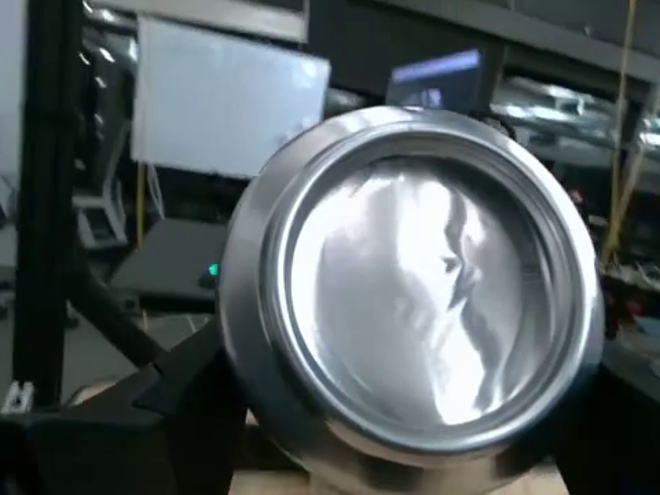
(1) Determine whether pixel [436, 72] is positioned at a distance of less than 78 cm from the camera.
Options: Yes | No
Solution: No
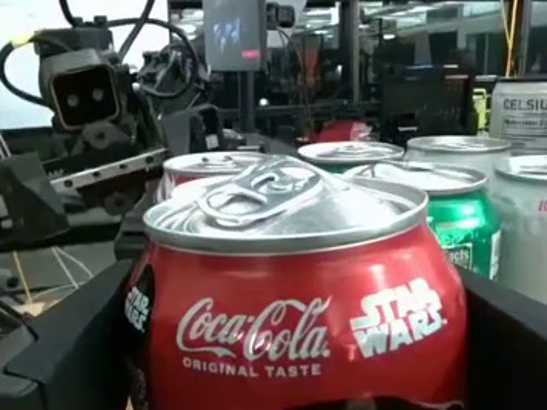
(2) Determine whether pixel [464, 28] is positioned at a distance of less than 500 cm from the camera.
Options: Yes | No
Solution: Yes
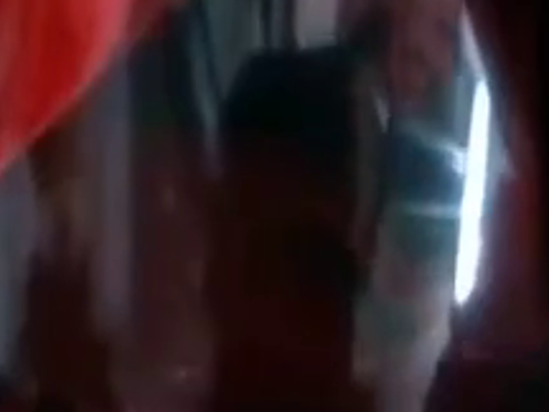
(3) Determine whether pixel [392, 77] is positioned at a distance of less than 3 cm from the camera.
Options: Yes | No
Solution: No
